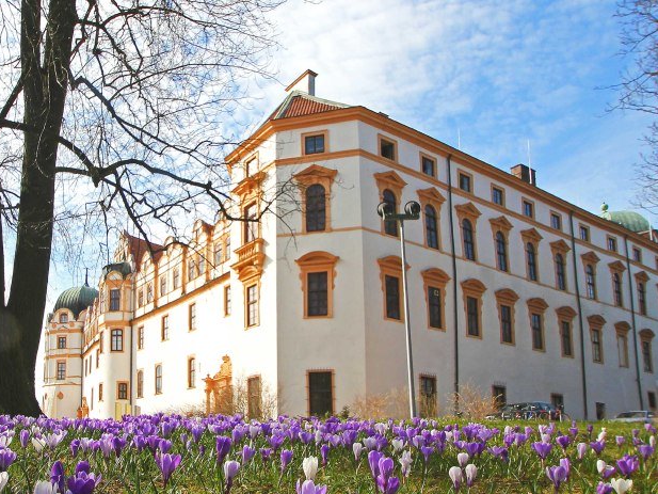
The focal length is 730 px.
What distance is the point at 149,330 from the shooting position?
2124 inches

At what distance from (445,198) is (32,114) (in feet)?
96.1

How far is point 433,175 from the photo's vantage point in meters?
38.1

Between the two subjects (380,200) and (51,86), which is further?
(380,200)

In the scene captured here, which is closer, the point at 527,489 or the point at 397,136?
the point at 527,489

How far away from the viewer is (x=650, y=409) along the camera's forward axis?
166 ft

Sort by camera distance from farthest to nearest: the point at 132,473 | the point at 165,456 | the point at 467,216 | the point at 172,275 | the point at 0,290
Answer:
the point at 172,275, the point at 467,216, the point at 0,290, the point at 132,473, the point at 165,456

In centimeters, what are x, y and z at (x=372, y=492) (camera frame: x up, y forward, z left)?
(-129, 383, -23)

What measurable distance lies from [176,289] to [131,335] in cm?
1048

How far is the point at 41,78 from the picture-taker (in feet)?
34.7

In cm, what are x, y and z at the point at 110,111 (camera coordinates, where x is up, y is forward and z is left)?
(200, 1075, 322)

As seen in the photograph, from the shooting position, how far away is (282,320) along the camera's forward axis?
3268 cm

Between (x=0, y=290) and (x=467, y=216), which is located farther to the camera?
(x=467, y=216)

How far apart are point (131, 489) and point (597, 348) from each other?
47295 millimetres

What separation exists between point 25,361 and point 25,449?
19.7 ft

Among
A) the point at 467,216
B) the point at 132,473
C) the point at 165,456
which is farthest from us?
the point at 467,216

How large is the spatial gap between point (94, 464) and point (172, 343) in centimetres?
4475

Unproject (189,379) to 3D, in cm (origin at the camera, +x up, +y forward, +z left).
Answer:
(-799, 4403, 844)

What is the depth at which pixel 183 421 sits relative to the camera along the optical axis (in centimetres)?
769

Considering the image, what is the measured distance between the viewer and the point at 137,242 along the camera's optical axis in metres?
12.9

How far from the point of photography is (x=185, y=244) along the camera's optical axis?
38.6ft

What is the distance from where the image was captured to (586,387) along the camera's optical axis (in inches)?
1748

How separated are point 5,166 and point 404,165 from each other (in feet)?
89.3
